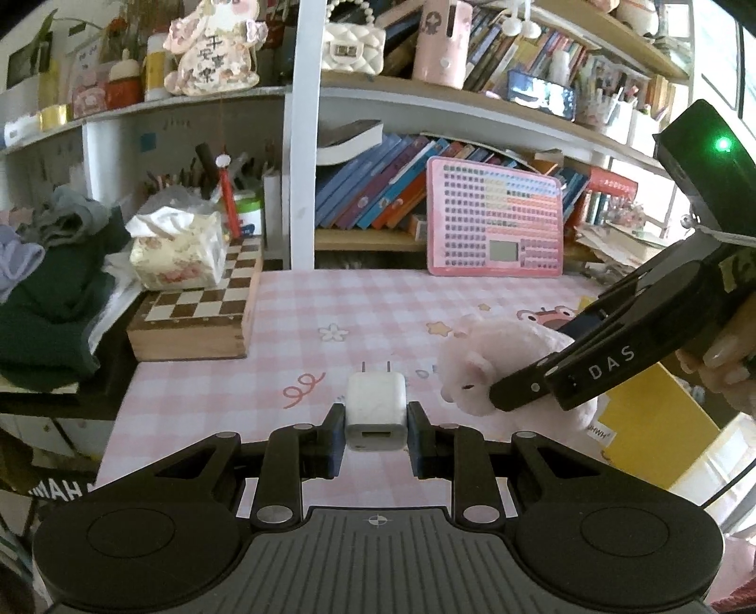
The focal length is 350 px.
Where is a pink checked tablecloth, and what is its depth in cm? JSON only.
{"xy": [378, 307], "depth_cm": 50.3}
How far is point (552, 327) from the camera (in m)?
0.512
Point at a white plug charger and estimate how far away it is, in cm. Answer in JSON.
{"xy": [376, 406], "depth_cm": 13.8}
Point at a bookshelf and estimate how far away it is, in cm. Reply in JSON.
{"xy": [369, 199], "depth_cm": 62.9}
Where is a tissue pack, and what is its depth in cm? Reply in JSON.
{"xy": [177, 251], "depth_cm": 36.6}
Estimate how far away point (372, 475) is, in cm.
27.7
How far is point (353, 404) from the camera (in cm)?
13.9
